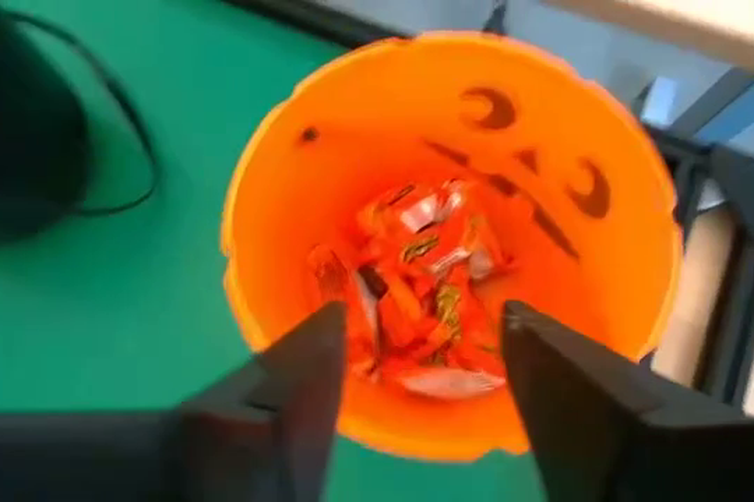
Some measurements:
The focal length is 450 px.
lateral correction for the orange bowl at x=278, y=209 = Left by 2.4 inches.
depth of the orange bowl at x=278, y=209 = 8.6 inches.
